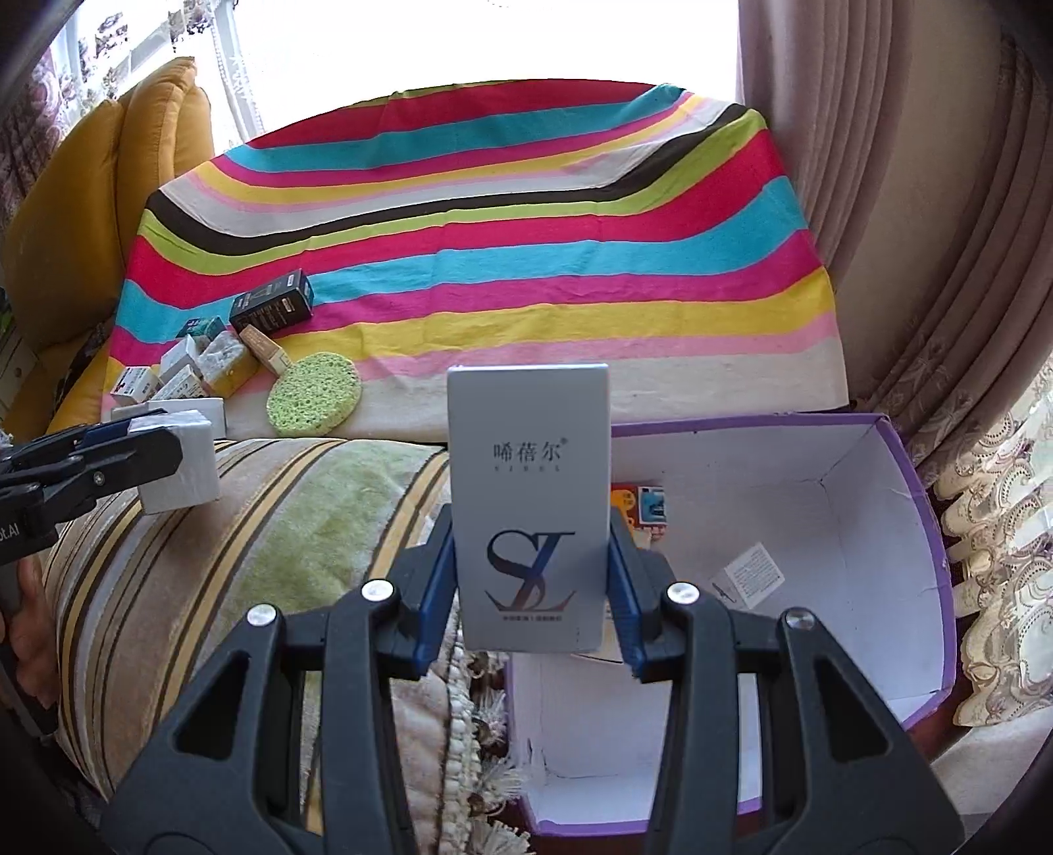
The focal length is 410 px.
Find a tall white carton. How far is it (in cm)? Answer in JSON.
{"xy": [527, 460], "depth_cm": 9.7}
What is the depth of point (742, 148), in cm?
33.9
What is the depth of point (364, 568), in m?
0.14
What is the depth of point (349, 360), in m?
0.29
